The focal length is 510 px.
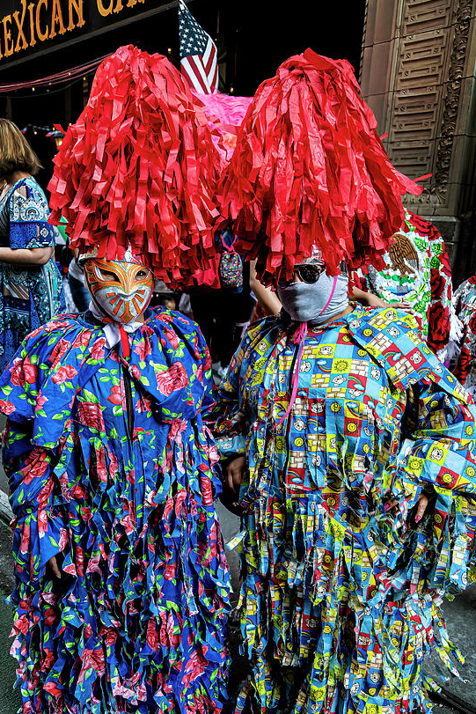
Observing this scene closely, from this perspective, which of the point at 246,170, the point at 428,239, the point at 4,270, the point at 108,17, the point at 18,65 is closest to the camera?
the point at 246,170

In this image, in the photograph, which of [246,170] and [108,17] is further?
[108,17]

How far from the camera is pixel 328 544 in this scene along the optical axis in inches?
55.4

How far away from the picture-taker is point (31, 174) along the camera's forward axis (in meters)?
3.37

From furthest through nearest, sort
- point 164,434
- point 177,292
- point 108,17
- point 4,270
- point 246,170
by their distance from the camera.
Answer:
point 108,17
point 4,270
point 177,292
point 164,434
point 246,170

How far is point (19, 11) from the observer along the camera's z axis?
26.9ft

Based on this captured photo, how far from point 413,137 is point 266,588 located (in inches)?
133

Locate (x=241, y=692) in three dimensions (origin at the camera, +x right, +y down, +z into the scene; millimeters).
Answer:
(12, 1123, 1679)

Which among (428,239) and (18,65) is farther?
(18,65)

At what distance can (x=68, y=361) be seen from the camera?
142 centimetres

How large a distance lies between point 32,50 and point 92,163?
8.59m

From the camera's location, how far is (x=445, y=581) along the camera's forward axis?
140 centimetres

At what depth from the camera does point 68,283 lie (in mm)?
1834

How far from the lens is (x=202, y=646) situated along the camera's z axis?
1.62 m

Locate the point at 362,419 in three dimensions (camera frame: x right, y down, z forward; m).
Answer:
(0.32, 0.16, 1.31)

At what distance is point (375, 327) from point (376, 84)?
3.27 metres

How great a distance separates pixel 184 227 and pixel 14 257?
2.26 meters

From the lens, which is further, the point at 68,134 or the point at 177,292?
the point at 177,292

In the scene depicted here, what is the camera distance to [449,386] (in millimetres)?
1320

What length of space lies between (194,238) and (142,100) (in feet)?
1.15

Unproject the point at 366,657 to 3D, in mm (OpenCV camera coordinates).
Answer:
(363, 847, 1410)

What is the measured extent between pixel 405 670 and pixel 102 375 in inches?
48.6

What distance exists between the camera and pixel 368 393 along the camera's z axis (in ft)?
4.30
